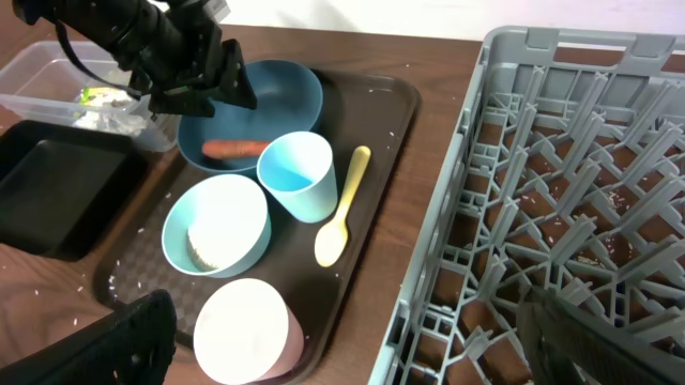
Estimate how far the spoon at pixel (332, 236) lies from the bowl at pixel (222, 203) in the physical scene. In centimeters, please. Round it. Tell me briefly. Best guess: 14 centimetres.
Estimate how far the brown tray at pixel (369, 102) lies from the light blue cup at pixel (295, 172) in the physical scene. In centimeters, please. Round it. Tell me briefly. Best guess: 17 centimetres.
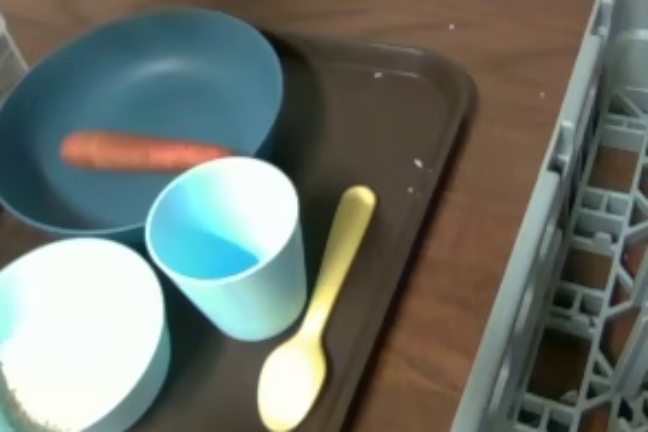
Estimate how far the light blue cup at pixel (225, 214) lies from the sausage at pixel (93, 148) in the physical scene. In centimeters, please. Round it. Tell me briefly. Best guess: 15 centimetres.
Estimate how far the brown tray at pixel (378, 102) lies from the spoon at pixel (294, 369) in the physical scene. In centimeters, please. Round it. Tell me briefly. Best guess: 21 centimetres.
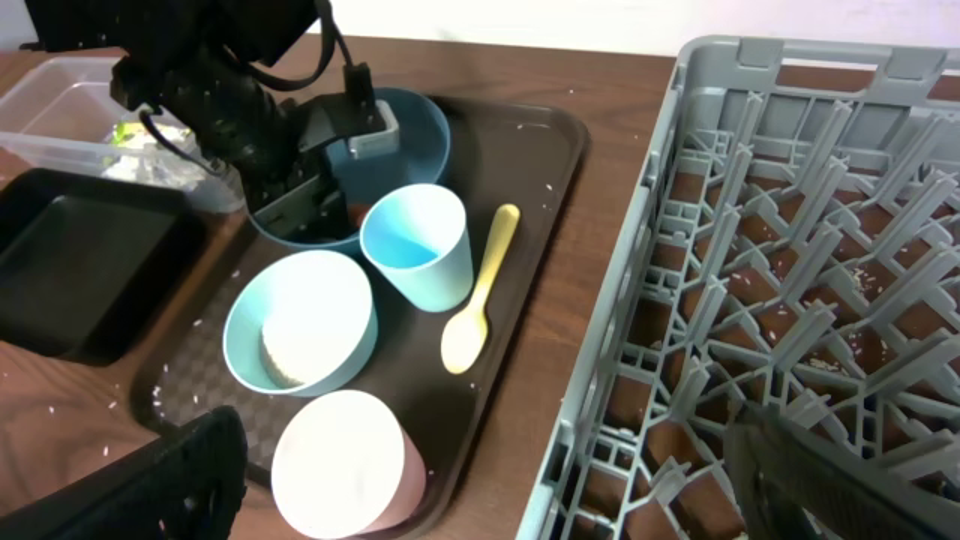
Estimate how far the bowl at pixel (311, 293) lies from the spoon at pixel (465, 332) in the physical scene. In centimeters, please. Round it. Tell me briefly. Best guess: 14 centimetres.
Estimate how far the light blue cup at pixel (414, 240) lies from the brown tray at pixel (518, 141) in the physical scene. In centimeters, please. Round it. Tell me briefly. Best guess: 17 centimetres.
